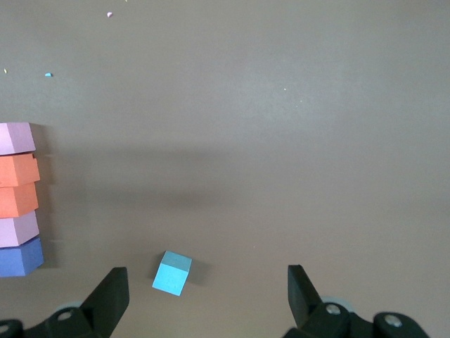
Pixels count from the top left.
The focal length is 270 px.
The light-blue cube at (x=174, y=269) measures 0.061 metres across.
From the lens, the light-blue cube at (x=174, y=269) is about 0.558 metres away.
